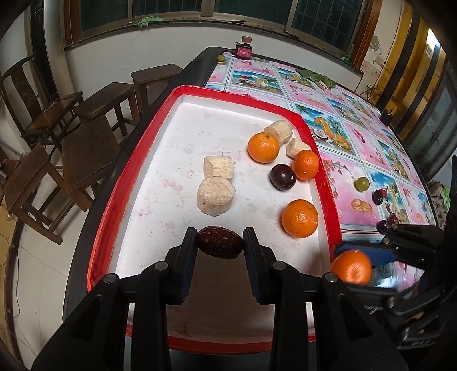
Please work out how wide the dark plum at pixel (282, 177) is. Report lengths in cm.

2.7 cm.

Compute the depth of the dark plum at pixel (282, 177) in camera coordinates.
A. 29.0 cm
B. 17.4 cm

B.

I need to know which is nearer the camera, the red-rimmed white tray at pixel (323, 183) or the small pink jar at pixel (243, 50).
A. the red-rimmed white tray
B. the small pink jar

A.

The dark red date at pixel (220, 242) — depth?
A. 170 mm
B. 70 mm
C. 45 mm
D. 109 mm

D.

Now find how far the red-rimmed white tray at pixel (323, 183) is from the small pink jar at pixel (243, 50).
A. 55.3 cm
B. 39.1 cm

A.

